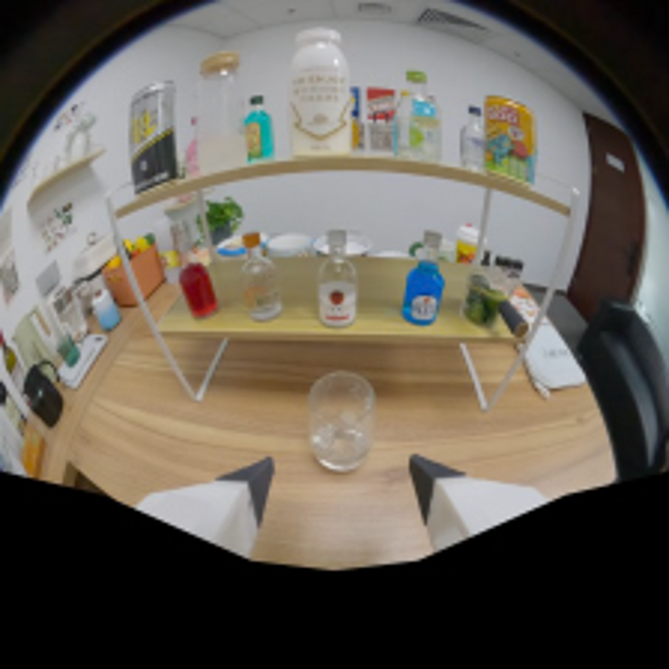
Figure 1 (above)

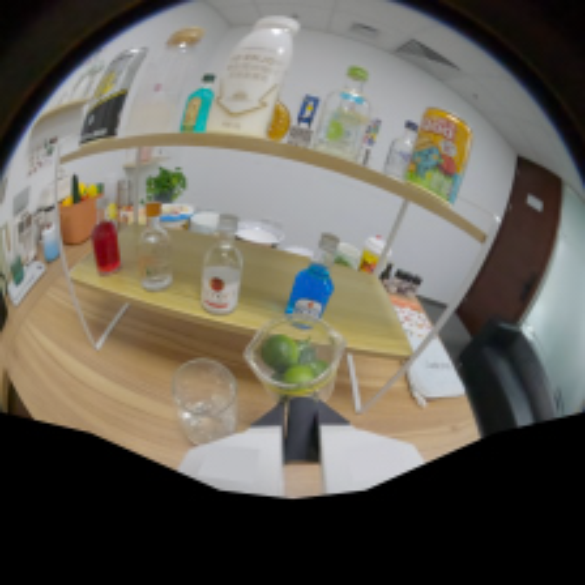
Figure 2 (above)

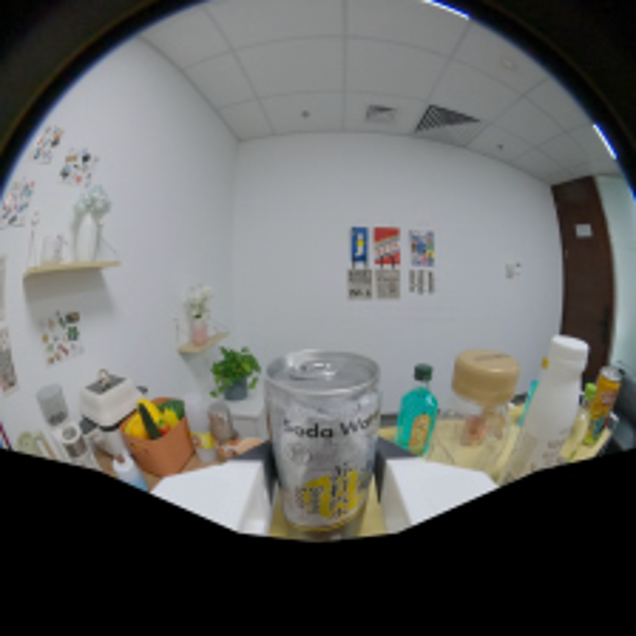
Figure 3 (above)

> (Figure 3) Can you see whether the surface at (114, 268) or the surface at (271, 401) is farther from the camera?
surface at (114, 268)
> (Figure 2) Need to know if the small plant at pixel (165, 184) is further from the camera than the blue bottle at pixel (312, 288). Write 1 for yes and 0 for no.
1
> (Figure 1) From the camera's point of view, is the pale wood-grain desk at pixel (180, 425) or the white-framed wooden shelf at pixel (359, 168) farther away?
pale wood-grain desk
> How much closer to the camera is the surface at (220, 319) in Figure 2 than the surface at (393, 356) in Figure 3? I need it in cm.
173.0
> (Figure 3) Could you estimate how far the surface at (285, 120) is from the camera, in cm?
147.0
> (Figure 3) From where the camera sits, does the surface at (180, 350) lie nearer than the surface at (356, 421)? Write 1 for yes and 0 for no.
0
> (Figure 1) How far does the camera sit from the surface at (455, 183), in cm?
160.7
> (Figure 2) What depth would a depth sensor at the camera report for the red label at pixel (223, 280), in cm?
20.0
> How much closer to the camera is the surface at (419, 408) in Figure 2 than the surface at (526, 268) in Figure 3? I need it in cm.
137.3
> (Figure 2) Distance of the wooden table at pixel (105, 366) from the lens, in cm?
26.6
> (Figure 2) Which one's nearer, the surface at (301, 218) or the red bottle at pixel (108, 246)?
red bottle at pixel (108, 246)
